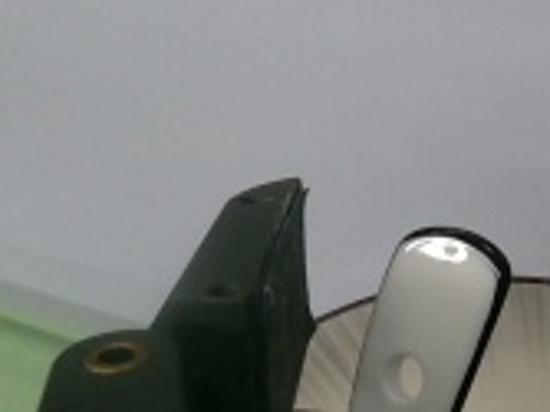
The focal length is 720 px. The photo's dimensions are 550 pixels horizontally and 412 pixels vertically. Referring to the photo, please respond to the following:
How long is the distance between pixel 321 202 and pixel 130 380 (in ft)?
0.498

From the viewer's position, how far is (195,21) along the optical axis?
29.7cm

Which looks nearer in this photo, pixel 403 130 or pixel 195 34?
pixel 403 130

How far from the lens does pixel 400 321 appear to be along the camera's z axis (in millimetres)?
95

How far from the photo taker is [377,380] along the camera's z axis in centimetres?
9.6

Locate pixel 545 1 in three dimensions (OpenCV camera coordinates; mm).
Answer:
(85, -64, 218)

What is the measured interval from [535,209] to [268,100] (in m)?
0.106

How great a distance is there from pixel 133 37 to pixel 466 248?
0.803 ft

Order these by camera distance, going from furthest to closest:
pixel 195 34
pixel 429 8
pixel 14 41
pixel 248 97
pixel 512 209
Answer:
pixel 14 41, pixel 195 34, pixel 248 97, pixel 429 8, pixel 512 209

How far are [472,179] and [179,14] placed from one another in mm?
155

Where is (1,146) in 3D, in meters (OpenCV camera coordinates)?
(-0.107, -0.023, 0.315)

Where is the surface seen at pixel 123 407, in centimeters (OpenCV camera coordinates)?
(-1.4, 1.9, 7.0)

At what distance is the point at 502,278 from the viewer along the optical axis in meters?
0.089

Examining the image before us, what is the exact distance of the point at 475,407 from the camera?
6.24 inches

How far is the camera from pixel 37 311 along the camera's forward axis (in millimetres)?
242

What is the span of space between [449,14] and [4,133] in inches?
7.42

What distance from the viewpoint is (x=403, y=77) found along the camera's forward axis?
230 millimetres

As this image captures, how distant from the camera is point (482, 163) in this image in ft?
0.657

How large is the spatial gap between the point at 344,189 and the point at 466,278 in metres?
0.130

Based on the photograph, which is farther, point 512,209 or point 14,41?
point 14,41

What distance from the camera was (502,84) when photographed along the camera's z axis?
0.211m

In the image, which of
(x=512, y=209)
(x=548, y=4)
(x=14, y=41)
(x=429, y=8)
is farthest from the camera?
(x=14, y=41)

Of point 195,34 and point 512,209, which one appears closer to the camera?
point 512,209
